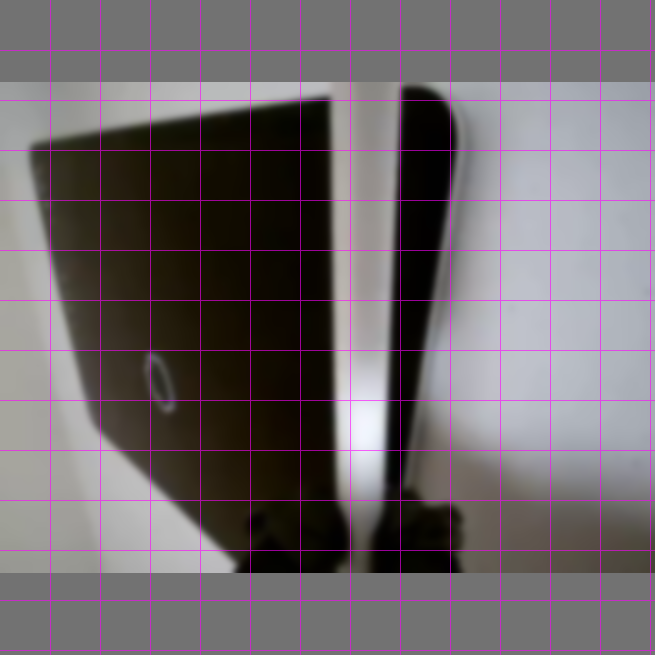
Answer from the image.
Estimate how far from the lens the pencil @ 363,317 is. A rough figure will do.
Somewhere near 68mm.
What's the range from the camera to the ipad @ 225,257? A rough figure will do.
Its depth is about 121mm.
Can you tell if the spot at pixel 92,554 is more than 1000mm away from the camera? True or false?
False.
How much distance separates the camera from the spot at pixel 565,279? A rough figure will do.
I'd say 68mm.
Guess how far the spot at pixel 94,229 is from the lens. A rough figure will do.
192mm, roughly.
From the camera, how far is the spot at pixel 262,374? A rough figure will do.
Close to 126mm.
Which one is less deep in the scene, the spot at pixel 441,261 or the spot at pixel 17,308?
Pretty sure it's the spot at pixel 441,261.
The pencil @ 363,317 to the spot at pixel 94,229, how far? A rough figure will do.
Looks like 184mm.
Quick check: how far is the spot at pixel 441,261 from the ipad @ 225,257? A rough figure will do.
Just about 71mm.
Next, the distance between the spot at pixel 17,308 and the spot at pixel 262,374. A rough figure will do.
They're about 355mm apart.
